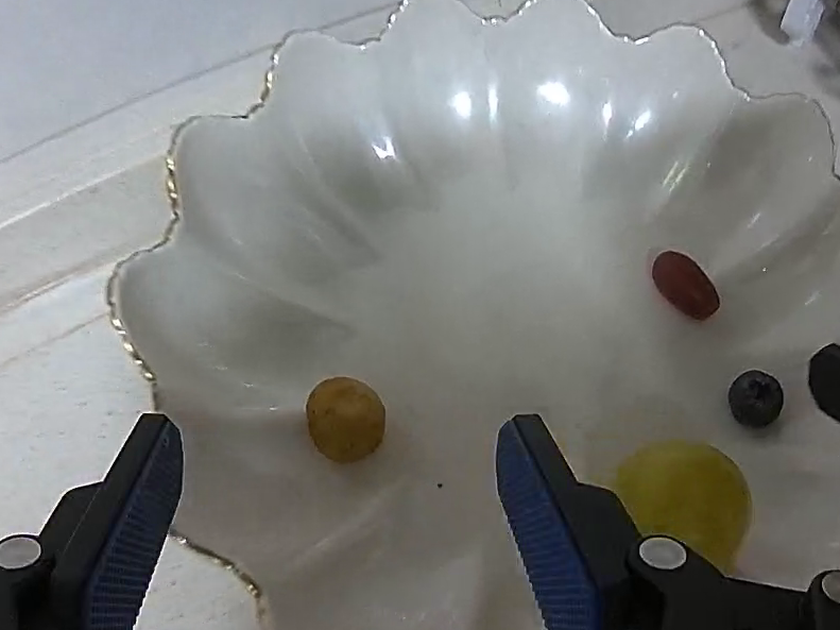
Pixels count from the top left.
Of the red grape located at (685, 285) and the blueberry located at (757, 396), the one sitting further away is the red grape.
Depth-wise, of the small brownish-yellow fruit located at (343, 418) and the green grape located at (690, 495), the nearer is the green grape.
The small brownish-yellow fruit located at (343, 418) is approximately 0.026 m in width.
